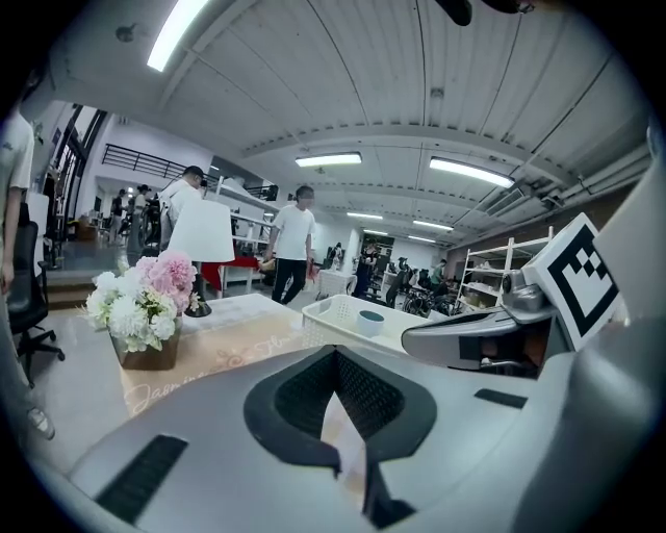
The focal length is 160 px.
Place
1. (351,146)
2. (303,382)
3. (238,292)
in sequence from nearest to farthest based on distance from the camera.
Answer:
(303,382) → (351,146) → (238,292)

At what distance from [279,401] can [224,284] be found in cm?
308.8

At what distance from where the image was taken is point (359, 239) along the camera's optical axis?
520.6cm

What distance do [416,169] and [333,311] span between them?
3.057 meters

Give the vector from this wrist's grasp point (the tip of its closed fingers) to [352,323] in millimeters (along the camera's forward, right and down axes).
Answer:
(413, 61, 131)

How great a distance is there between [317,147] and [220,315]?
2874 mm

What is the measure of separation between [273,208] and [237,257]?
1.994 m

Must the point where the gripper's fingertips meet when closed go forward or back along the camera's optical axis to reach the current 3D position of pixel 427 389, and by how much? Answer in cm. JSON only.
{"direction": "back", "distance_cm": 6.2}

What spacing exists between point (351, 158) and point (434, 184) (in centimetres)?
189.1

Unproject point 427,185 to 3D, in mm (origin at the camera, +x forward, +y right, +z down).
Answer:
(2788, 1993, -1771)

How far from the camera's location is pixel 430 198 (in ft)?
9.976

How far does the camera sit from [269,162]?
2.984 m

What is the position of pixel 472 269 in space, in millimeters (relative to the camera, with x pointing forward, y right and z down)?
(3092, 3431, -18)

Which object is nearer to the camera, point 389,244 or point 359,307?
point 359,307

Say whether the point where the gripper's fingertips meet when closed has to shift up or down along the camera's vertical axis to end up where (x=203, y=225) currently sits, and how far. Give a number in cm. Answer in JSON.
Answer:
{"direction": "up", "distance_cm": 17.7}

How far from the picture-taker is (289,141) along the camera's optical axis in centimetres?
221.1

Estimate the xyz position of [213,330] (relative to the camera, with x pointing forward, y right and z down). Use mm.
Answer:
(375, -342, 176)

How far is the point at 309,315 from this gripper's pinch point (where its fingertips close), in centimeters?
21.7

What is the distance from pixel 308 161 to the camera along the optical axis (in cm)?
235.3

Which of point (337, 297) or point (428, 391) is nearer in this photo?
point (428, 391)

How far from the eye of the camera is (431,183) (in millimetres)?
2653

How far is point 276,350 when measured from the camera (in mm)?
379

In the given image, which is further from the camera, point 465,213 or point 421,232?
point 421,232

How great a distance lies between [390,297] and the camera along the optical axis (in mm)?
2155

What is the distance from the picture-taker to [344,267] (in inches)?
193.01

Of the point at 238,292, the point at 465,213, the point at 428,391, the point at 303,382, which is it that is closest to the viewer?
the point at 428,391

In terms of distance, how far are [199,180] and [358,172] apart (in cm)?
286.0
